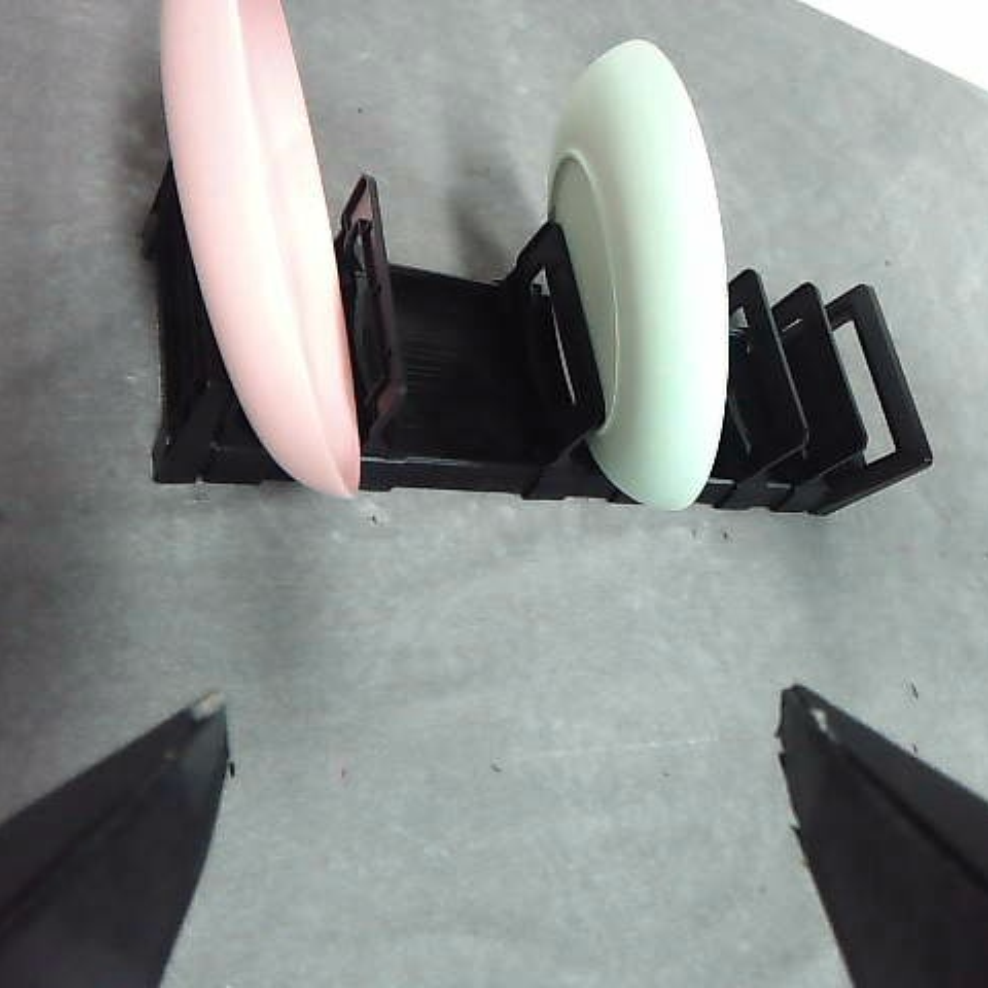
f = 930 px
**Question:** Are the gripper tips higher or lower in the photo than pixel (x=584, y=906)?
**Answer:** Higher.

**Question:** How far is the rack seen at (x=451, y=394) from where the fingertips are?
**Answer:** 34.6 centimetres.

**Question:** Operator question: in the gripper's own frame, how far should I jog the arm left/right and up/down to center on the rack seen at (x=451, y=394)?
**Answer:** 2.8 centimetres to the left / 4.3 centimetres down.

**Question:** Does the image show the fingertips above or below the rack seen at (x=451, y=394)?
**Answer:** Below.

